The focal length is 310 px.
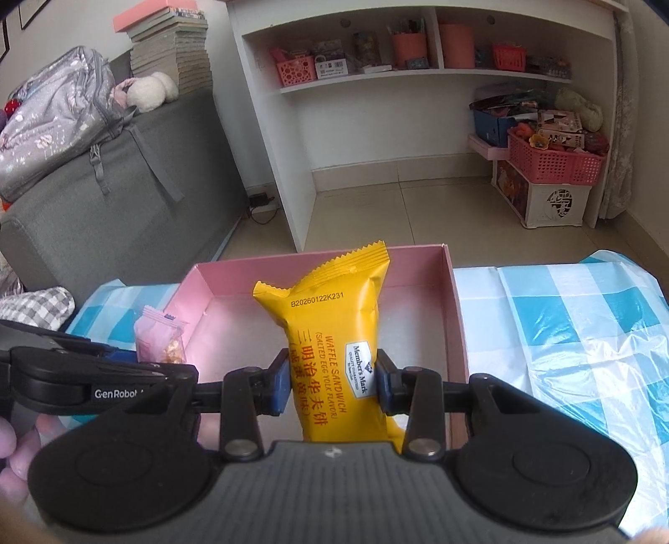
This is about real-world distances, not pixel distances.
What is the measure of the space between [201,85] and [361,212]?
695 mm

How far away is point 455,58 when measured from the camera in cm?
67.3

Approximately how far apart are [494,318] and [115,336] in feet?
1.347

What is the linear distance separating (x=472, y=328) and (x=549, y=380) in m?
0.079

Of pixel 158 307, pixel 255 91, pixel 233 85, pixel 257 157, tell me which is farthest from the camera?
pixel 257 157

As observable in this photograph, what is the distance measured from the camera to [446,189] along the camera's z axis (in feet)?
3.439

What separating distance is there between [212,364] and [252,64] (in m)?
0.662

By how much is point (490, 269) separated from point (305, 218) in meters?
0.769

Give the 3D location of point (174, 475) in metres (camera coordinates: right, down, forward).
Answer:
(-0.029, 0.035, 0.044)

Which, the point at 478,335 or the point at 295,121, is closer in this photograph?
the point at 478,335

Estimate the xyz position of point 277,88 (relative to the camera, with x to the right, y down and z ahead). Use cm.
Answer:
(-15.7, -56.2, 75.6)

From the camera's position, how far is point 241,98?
90.6 centimetres

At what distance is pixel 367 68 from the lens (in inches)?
28.94

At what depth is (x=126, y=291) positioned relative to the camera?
1.234ft

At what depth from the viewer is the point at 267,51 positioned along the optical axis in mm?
654

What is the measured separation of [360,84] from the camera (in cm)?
89.9

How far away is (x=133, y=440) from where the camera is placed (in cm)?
5.0

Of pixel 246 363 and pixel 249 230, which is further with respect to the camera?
pixel 249 230

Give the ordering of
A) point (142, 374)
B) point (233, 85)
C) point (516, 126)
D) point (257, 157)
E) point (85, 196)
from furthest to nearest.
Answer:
point (257, 157), point (233, 85), point (516, 126), point (85, 196), point (142, 374)

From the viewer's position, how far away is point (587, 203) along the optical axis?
2.347 feet

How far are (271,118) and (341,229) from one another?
16.10 inches

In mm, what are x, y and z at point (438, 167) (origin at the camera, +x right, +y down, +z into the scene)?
(406, -451, 1084)

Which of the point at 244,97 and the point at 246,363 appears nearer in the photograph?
the point at 246,363
